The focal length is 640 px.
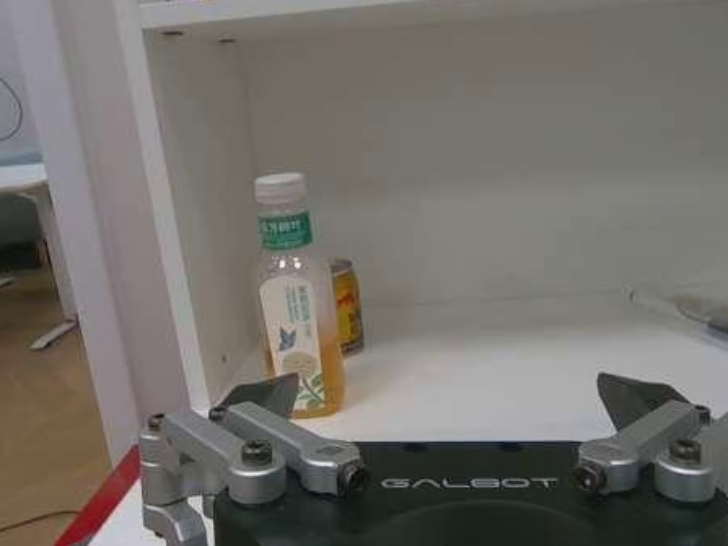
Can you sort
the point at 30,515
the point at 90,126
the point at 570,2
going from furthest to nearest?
1. the point at 30,515
2. the point at 90,126
3. the point at 570,2

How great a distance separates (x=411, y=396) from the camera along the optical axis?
57.0cm

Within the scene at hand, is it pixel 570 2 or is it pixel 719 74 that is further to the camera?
pixel 719 74

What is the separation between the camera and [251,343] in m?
0.718

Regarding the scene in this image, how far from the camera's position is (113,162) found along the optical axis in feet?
2.579

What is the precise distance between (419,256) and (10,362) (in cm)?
257.6

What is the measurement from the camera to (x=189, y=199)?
57.5cm

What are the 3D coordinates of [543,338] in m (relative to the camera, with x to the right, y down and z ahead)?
(0.185, 0.067, 0.651)

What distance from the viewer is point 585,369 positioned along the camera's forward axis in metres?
0.579

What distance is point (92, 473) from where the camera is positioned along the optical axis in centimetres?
192.1

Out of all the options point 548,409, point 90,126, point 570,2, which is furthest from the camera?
point 90,126

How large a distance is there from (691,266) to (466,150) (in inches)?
11.94

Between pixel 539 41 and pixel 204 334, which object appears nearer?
pixel 204 334

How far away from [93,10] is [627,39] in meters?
0.599

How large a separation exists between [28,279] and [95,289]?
11.575 ft

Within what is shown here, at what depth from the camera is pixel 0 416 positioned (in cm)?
235.0

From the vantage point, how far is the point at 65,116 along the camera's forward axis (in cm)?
77.1

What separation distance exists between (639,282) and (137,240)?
2.017ft

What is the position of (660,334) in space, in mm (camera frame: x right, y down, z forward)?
(299, 63, 626)

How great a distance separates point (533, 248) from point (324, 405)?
1.112ft

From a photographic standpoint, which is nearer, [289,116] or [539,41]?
[539,41]

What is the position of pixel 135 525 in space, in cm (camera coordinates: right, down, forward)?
(-15.0, 16.7, 44.7)

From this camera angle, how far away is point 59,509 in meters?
1.788
